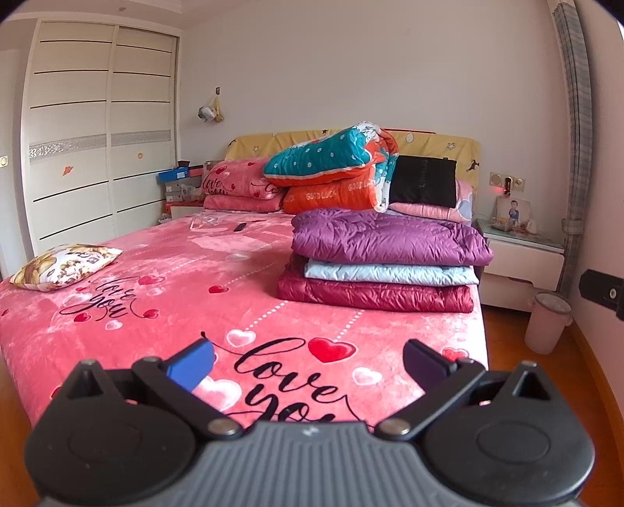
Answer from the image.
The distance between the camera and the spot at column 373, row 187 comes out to 1.33 metres.
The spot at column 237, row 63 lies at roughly 1.94 metres from the camera.
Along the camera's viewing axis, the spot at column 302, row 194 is 1.53 metres out.
